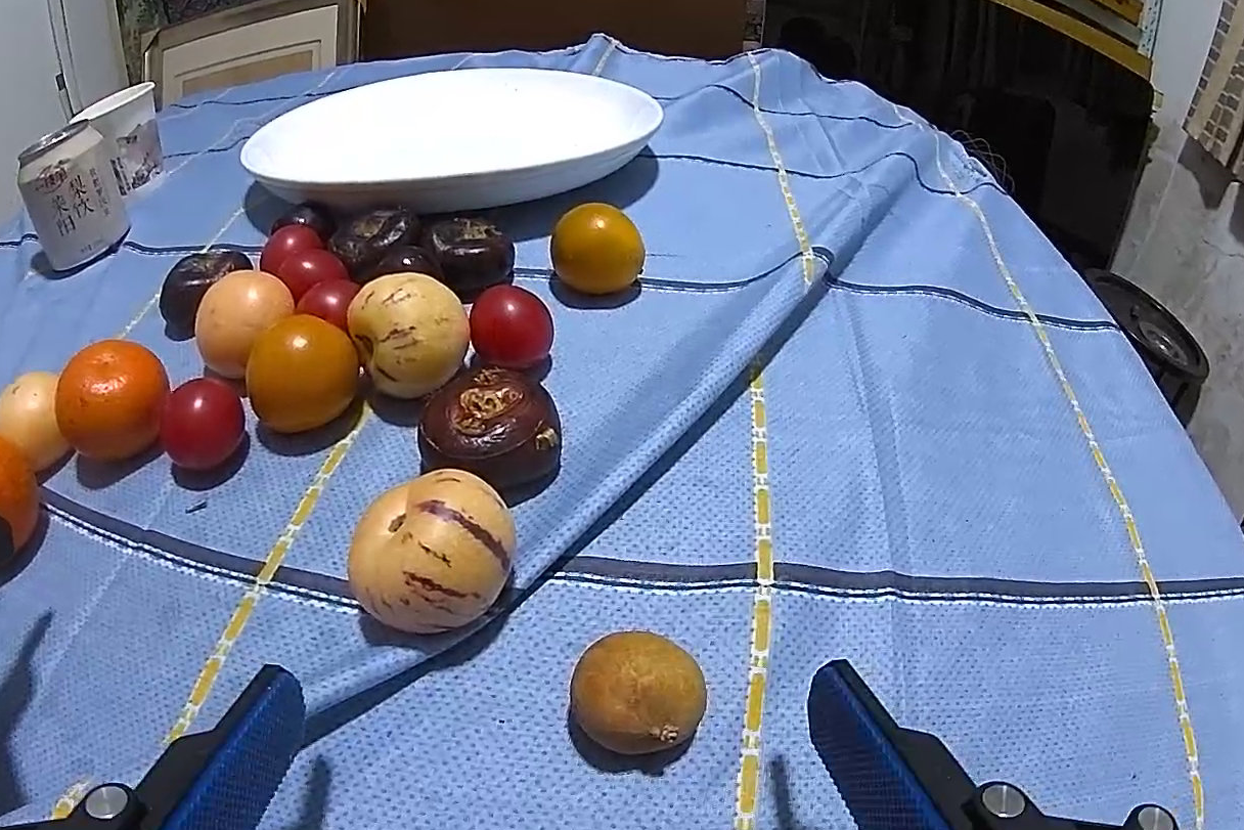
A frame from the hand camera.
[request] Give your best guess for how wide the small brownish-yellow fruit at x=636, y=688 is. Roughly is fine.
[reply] about 1 inch
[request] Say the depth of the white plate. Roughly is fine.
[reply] about 14 inches
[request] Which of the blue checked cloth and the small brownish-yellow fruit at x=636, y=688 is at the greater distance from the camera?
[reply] the blue checked cloth
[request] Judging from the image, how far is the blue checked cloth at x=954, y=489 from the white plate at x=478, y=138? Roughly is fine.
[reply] about 14 inches
